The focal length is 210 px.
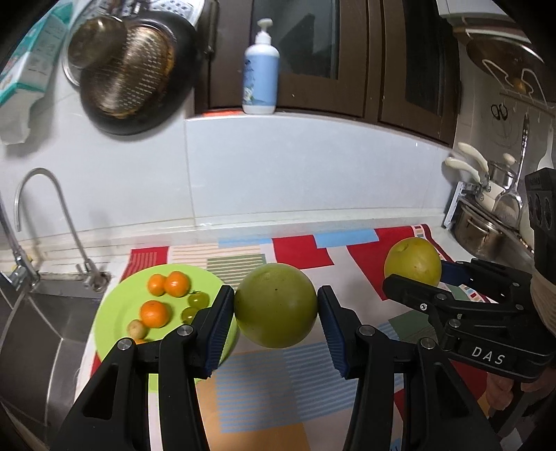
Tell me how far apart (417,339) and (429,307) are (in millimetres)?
214

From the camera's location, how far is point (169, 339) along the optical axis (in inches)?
2.72

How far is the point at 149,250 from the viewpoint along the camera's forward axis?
37.0 centimetres

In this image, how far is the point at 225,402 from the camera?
0.577ft

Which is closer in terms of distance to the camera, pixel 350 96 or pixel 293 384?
pixel 293 384

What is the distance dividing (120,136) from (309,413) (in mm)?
486

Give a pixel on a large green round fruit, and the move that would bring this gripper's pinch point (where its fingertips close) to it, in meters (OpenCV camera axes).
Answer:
(275,305), offset (0.000, -0.001, -0.032)

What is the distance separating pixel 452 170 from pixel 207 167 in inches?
26.17

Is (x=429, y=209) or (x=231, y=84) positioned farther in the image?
(x=429, y=209)

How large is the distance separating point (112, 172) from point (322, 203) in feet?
1.40

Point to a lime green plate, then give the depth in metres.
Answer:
[115, 309], 0.244 metres

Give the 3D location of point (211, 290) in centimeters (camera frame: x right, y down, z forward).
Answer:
(-9.5, 8.1, 30.1)

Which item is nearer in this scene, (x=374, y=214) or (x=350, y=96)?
(x=350, y=96)

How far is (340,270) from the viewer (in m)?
0.38

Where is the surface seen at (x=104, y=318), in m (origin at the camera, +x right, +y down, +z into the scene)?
(-0.253, 0.123, 0.222)

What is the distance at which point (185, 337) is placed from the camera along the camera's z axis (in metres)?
0.07

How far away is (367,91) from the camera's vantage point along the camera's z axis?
1.214 ft

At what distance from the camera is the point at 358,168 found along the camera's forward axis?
403mm

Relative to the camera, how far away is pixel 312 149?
14.31 inches

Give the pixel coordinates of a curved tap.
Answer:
(58, 186)

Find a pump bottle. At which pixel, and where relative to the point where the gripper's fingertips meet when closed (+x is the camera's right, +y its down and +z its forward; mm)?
(261,79), offset (-24, -291, 152)

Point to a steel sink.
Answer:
(31,333)
